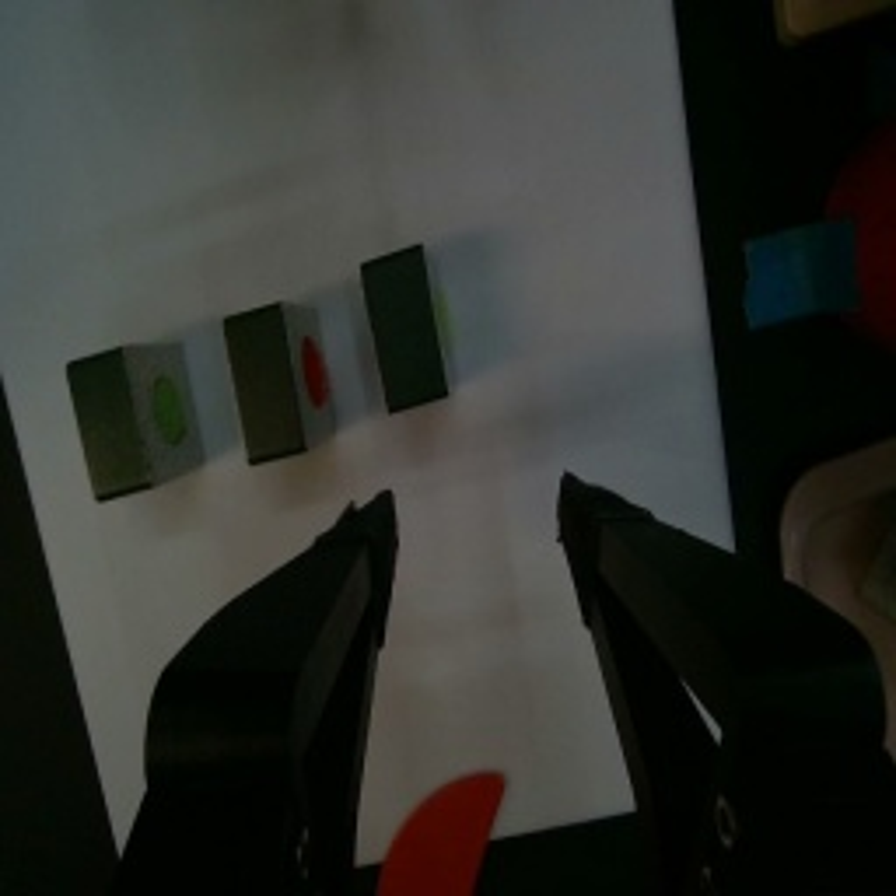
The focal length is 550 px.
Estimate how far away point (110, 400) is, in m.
0.181
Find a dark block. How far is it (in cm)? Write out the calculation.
Pixel: (397, 288)
Endpoints: (375, 334), (434, 323)
Size in pixels = sqrt((434 - 375)^2 + (334 - 323)^2) = 60 px
Physical size ≈ 1.9 cm
Distance from the camera = focal length * physical size / size in pixels = 550 * 1.9 / 60 = 17.4 cm
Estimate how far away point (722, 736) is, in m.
0.074
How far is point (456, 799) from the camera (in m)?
0.227
